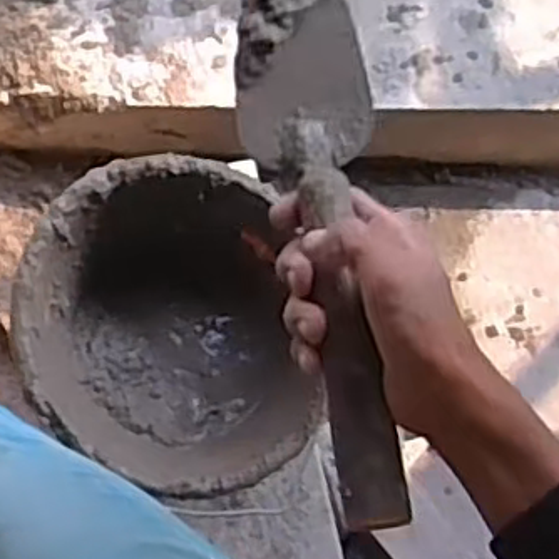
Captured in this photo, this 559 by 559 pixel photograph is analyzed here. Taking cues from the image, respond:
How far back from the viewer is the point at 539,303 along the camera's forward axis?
1.92 m

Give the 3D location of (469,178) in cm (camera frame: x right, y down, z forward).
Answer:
(35.0, -18.6, 193.9)

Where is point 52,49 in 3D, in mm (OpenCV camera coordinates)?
(-392, -396, 1718)

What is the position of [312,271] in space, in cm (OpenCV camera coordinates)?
(1.6, -0.3, 51.5)

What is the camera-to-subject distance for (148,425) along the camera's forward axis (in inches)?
31.92

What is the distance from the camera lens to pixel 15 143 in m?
1.78

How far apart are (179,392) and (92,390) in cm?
7.2

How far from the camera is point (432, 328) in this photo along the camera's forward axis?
0.47 metres

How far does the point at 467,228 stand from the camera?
196.0 cm

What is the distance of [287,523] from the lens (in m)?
0.87

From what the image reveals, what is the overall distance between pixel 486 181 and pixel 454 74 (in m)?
0.28

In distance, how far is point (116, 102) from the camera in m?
1.70

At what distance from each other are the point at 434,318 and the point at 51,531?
0.890ft

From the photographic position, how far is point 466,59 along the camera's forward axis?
1758 millimetres

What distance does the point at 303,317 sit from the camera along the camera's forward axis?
0.51 m
